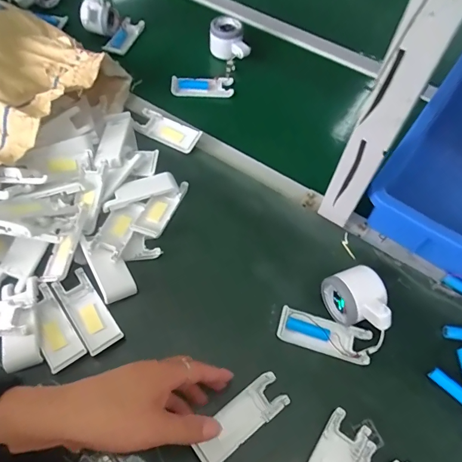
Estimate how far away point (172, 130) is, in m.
0.578
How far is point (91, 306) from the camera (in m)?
0.445
